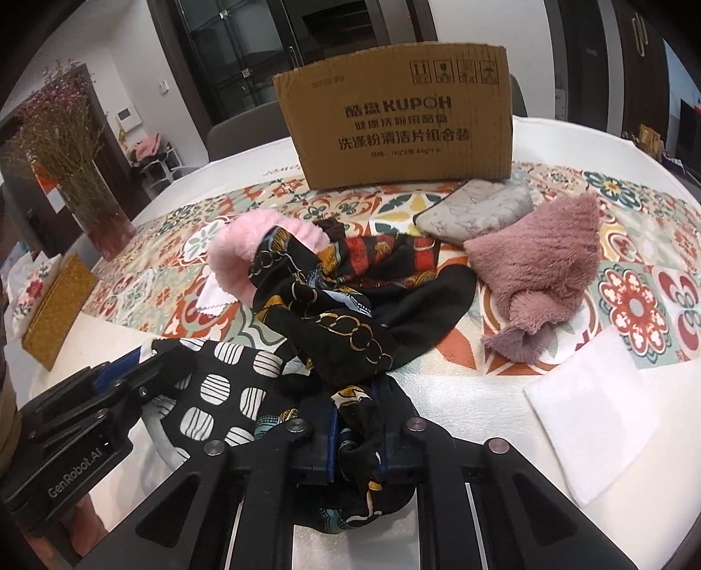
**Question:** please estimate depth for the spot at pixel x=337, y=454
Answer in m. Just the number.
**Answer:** 0.076

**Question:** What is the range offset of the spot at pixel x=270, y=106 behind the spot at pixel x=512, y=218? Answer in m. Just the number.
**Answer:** 0.418

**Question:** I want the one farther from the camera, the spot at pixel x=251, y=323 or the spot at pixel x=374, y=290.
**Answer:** spot at pixel x=251, y=323

